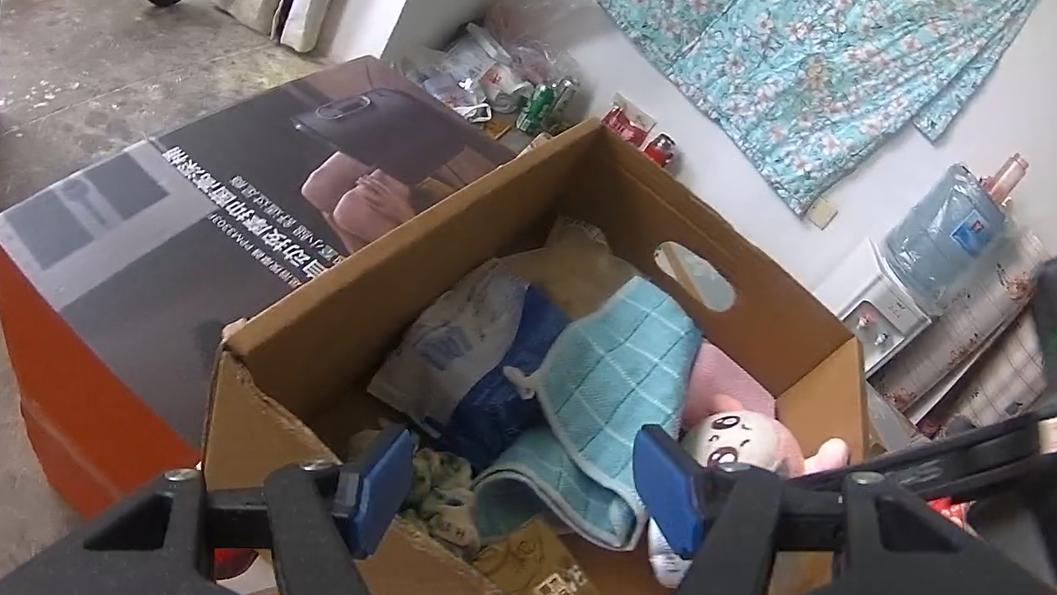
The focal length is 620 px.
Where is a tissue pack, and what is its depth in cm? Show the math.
Position in the image: (452, 342)
Endpoints: (421, 316), (538, 404)
Apparent span = √((538 - 421)² + (404 - 316)²) = 146 px
True span ≈ 8.2 cm
Depth = focal length × true span / apparent span = 620 × 8.2 / 146 = 34.8 cm
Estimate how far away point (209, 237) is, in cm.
41.9
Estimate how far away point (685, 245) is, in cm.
50.1
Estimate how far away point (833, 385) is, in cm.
44.1
